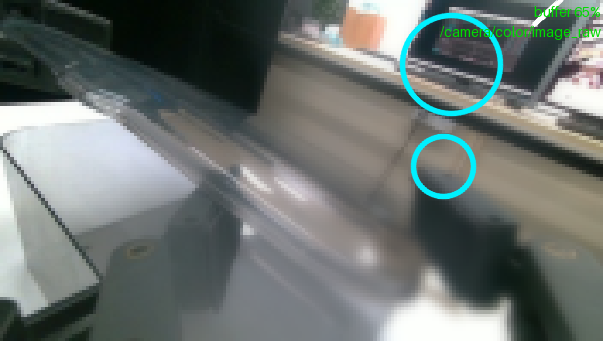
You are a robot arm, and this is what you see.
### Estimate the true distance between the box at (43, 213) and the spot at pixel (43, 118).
roughly 13.6 in

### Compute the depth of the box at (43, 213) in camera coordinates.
roughly 5.8 in

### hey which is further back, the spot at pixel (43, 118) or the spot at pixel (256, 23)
the spot at pixel (256, 23)

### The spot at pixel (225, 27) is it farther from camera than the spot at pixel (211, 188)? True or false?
true

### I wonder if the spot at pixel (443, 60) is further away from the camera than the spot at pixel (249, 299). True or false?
true

